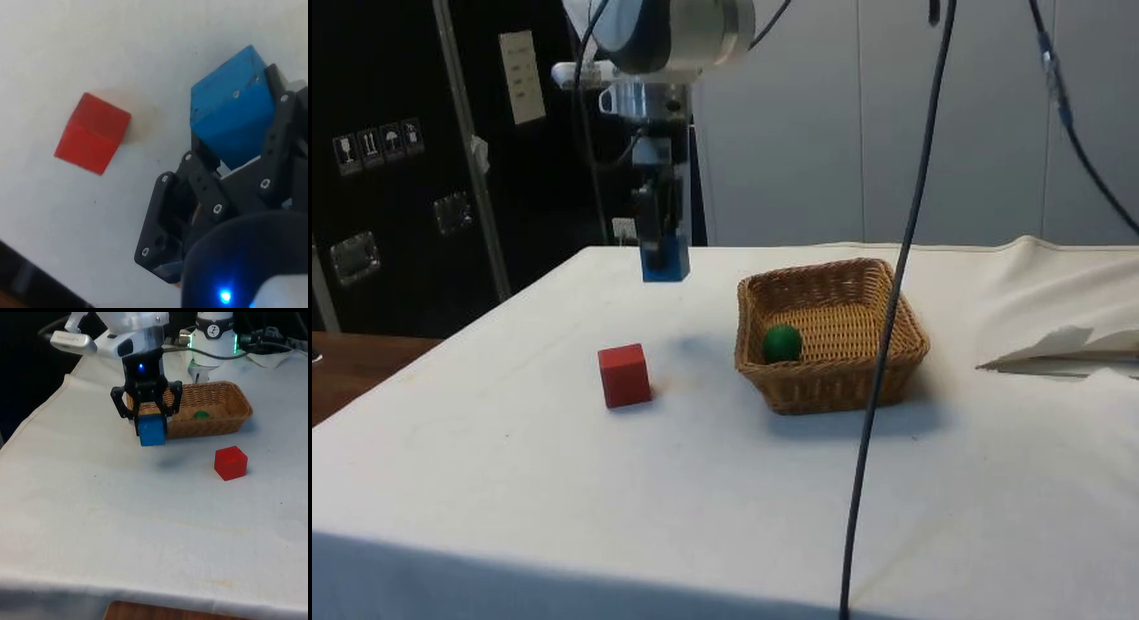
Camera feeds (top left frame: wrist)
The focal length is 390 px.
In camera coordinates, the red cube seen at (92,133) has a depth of 34.7 cm.
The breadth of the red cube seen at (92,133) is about 4.8 cm.
